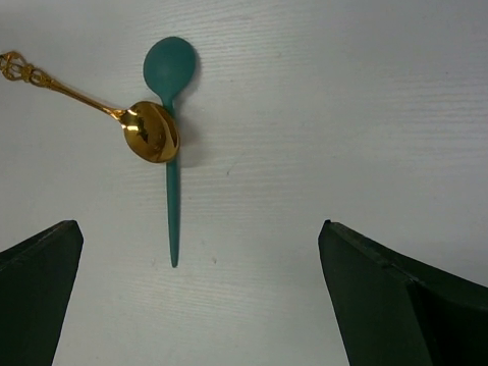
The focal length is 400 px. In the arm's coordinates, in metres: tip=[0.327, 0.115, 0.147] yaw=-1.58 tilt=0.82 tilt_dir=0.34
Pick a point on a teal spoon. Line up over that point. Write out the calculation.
Teal spoon: at (170, 62)
Where the gripper would land: (272, 184)
Error right in the picture ≈ -0.073 m
Error up in the picture ≈ 0.087 m
Picture right, in the arm's axes = (cos(yaw), sin(yaw)) = (cos(-1.58), sin(-1.58)) = (-0.009, -1.000)
Picture up, in the arm's axes = (-sin(yaw), cos(yaw)) = (1.000, -0.009)
Move = error right · picture right + error up · picture up = -0.073 · (-0.009, -1.000) + 0.087 · (1.000, -0.009) = (0.088, 0.072) m
Target = tip + move = (0.327, 0.115) + (0.088, 0.072) = (0.415, 0.187) m
Length of the move = √(0.088² + 0.072²) = 0.114 m
Lined up before the move (within 0.02 m)? 0.114 ≥ 0.02, so no
